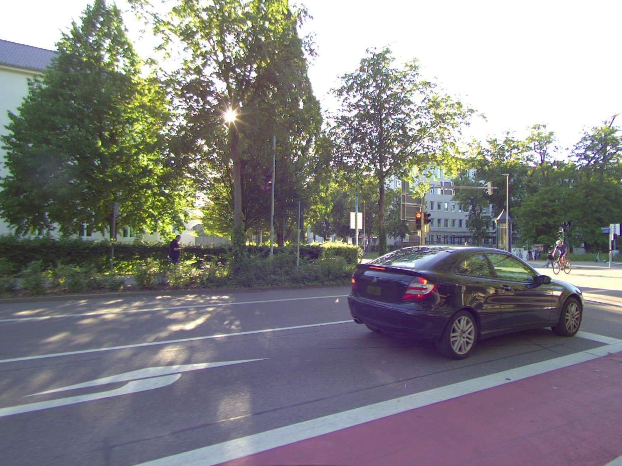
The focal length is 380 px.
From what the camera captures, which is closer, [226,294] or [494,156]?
[226,294]

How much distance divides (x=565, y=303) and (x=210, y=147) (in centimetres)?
1227

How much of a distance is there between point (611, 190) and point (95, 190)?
55.3 metres

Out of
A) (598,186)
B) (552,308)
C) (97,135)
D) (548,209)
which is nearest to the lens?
(552,308)

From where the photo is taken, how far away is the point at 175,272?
1213cm

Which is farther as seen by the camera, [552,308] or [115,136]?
[115,136]

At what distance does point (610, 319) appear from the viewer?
24.2 feet

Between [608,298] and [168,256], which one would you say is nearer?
[608,298]

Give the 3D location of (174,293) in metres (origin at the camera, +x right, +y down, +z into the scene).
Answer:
(-3.93, 1.69, 10.99)

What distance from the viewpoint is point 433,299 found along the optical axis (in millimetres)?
4688

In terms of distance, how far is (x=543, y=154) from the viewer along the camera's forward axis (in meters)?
52.6

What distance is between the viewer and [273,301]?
9195mm

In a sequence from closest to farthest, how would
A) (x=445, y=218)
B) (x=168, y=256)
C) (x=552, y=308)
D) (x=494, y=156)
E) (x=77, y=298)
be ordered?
(x=552, y=308) < (x=77, y=298) < (x=168, y=256) < (x=494, y=156) < (x=445, y=218)

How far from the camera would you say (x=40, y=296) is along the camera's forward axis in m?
10.1

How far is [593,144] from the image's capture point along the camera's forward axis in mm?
47240

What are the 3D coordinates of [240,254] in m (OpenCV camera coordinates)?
(-2.52, 0.76, 13.61)

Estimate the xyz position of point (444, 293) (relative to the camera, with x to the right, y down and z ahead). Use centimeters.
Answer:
(165, 73, 476)

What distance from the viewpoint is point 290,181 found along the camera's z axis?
2274 cm

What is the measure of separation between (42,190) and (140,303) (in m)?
11.5

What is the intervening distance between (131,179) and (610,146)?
5345 centimetres

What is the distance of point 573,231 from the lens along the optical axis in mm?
47521

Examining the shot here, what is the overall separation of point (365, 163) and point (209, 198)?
864cm

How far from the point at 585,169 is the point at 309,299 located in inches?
1993
